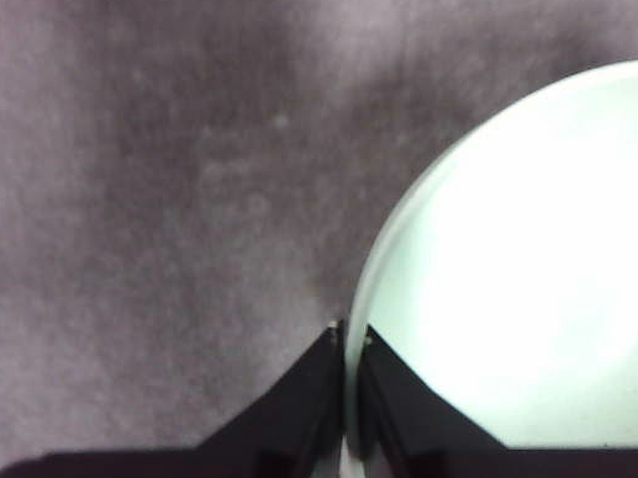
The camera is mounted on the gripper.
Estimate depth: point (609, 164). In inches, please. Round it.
6 in

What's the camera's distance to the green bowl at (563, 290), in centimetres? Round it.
16 cm

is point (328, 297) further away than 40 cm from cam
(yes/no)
no

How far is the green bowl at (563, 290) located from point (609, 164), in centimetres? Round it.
4 cm

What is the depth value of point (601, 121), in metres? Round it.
0.13 m

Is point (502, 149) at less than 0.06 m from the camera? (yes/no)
no

